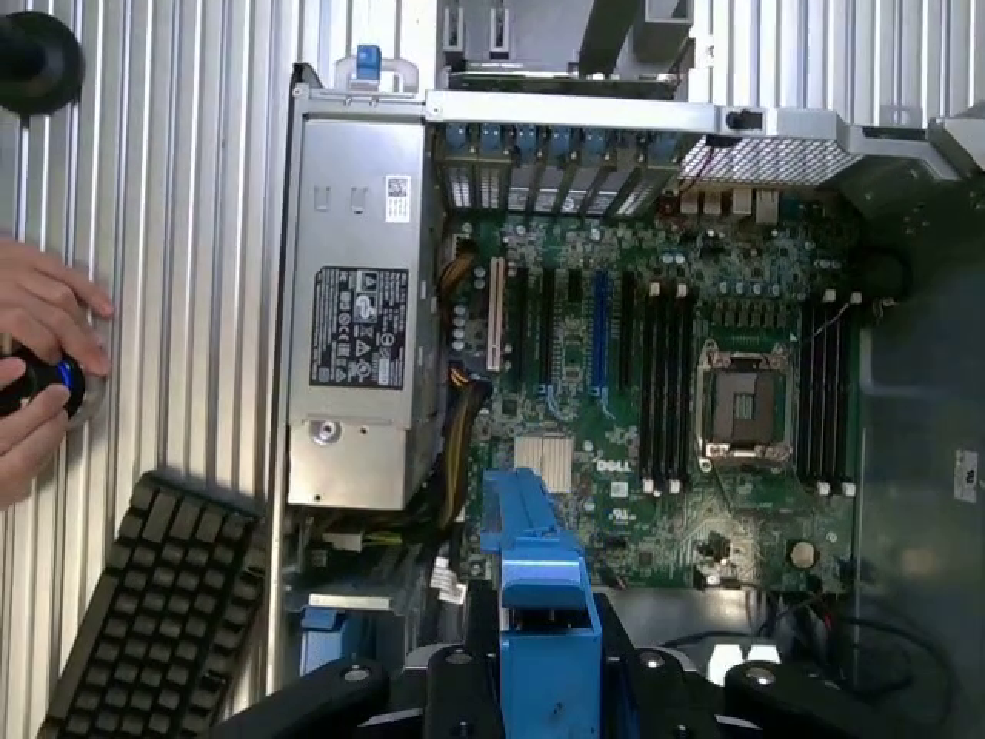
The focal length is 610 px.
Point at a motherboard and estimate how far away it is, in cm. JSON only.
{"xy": [662, 387], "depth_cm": 47.1}
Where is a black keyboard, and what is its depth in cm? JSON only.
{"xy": [156, 618], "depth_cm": 45.4}
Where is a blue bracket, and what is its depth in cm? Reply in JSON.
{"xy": [539, 571], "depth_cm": 11.4}
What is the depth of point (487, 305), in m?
0.469
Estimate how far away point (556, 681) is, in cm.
10.3
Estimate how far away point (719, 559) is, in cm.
46.6
